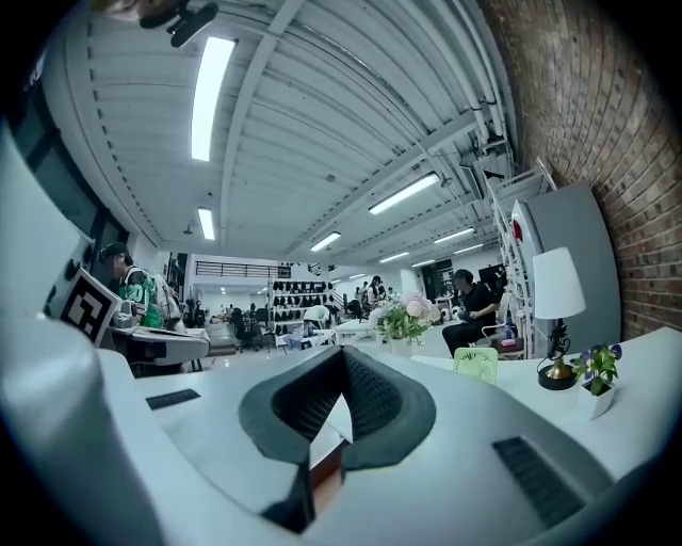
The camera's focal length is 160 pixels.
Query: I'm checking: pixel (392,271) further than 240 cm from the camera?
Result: yes
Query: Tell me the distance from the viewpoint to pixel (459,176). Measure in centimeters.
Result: About 222 cm from the camera.
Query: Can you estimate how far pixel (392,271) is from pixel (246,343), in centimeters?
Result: Approximately 460 cm.
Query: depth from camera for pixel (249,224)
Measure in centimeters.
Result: Approximately 325 cm.
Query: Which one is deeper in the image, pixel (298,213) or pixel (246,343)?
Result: That would be pixel (246,343).
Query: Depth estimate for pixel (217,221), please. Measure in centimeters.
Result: Roughly 287 cm.
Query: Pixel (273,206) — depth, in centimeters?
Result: Maybe 276 cm.
